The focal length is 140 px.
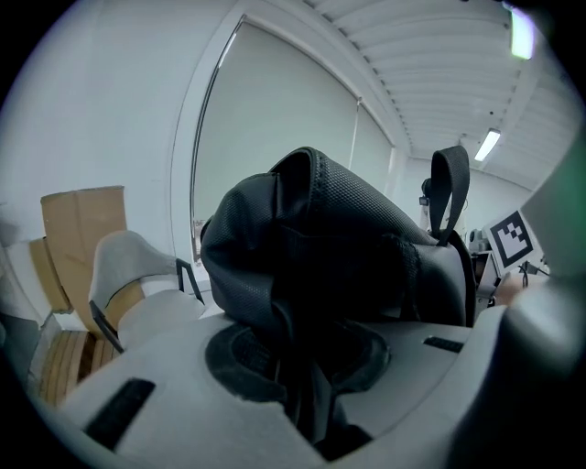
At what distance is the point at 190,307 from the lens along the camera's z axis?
53.4 centimetres

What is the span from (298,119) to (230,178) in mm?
802

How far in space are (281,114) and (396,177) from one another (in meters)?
2.76

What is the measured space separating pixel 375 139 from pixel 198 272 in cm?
286.7

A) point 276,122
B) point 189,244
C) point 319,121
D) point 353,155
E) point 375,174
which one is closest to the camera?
point 189,244

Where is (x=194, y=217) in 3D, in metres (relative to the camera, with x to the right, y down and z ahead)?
(-0.690, -0.123, 0.850)

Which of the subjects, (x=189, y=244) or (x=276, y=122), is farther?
(x=276, y=122)

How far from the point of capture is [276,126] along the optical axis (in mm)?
941

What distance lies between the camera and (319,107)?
1066 millimetres

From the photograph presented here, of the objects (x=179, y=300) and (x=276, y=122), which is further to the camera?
(x=276, y=122)

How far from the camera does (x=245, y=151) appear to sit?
0.90 m

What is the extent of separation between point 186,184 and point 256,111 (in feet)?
2.46

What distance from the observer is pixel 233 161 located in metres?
0.88

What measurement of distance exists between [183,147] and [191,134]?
0.08 m

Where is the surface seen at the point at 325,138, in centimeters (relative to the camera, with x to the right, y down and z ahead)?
(34.0, -100.1, 124.8)

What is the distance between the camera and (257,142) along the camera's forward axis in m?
0.92

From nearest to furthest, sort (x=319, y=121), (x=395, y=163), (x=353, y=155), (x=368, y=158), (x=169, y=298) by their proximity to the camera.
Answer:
(x=169, y=298) < (x=319, y=121) < (x=353, y=155) < (x=368, y=158) < (x=395, y=163)

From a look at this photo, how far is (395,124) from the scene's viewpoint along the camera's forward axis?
1.66 meters

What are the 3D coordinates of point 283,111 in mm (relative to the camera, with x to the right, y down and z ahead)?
(-77, -1021, 915)

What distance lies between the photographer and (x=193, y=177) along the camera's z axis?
760 mm

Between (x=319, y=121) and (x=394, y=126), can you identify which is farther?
(x=394, y=126)

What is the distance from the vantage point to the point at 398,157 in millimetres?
2299

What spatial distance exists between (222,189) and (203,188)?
128 millimetres
